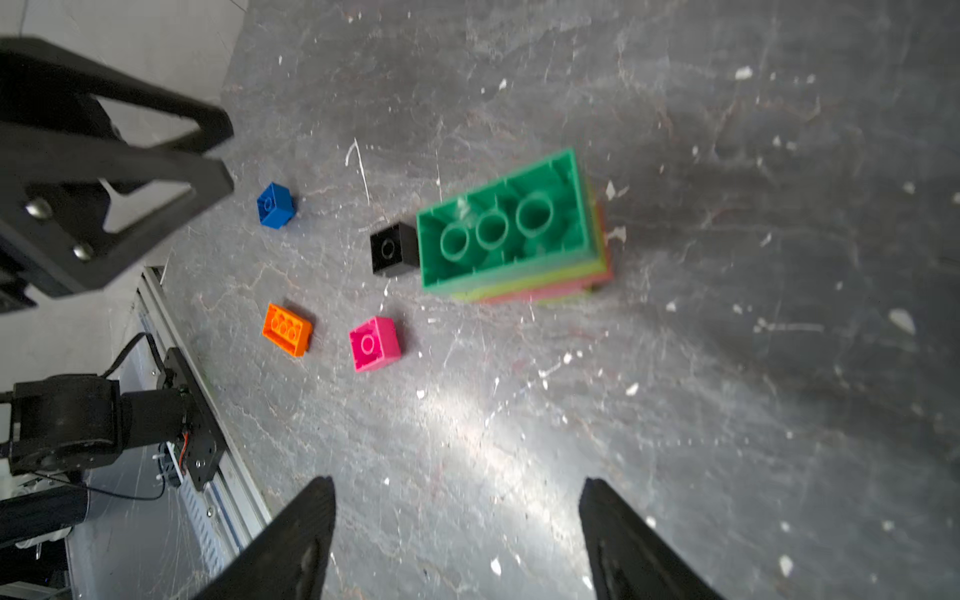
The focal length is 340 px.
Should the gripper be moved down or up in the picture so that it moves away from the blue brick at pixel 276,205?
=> down
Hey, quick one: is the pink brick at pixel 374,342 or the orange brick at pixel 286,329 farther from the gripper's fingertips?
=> orange brick
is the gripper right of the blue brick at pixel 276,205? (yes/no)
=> Yes.
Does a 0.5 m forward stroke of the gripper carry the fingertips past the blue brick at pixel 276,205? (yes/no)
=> Yes.
